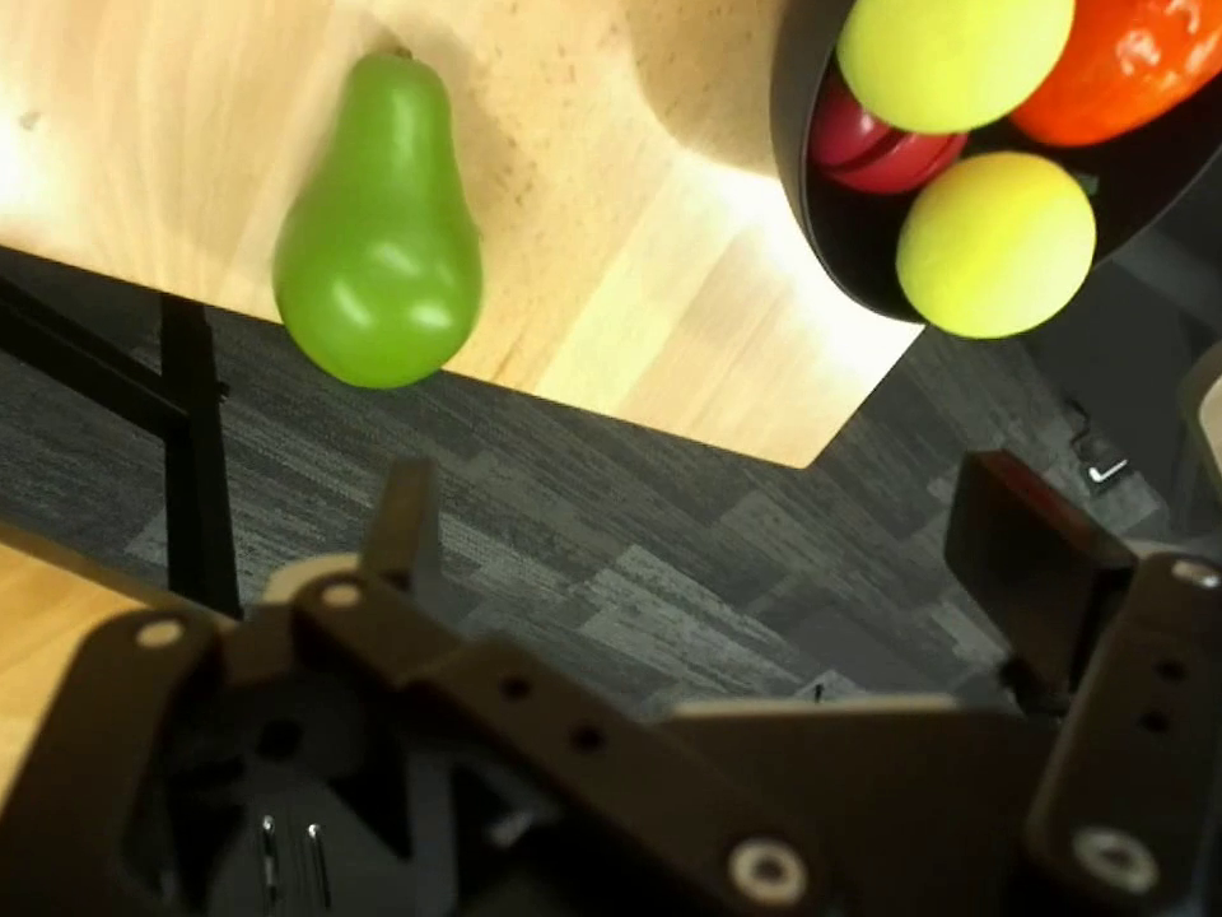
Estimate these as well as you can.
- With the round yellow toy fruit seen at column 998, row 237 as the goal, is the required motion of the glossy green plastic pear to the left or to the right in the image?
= right
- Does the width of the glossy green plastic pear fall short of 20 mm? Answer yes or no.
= no
